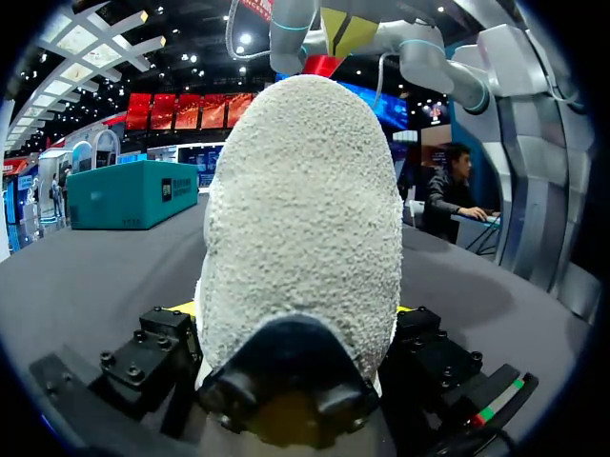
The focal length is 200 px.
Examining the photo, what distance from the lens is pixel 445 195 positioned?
3.853 ft

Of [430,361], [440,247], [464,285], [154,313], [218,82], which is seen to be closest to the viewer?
[430,361]

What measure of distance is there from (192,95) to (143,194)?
231.69 inches

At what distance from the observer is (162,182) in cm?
37.9

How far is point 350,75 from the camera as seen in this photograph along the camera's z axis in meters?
3.852

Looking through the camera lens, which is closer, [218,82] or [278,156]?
[278,156]

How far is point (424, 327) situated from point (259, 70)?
238.86 inches

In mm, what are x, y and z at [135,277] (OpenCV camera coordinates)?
(-175, 53, 160)

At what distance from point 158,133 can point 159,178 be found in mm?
5821

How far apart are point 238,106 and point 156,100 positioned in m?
2.527

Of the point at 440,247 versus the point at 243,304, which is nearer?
the point at 243,304

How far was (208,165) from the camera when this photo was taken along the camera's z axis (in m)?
4.940

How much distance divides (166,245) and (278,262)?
29.0 centimetres

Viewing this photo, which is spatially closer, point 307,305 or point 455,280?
point 307,305

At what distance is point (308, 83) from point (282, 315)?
68mm

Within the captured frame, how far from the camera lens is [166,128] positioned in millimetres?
4205

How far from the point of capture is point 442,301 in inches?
5.84

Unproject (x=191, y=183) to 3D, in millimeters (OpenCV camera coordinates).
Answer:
(-350, -146, 580)

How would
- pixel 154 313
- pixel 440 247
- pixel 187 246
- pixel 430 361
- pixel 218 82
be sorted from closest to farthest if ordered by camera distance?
pixel 430 361, pixel 154 313, pixel 187 246, pixel 440 247, pixel 218 82

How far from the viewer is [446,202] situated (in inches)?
45.39

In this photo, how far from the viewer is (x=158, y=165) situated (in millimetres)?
348

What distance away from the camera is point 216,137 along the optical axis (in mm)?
4750

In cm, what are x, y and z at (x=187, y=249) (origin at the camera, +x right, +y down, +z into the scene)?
(-15.6, 3.1, 25.2)
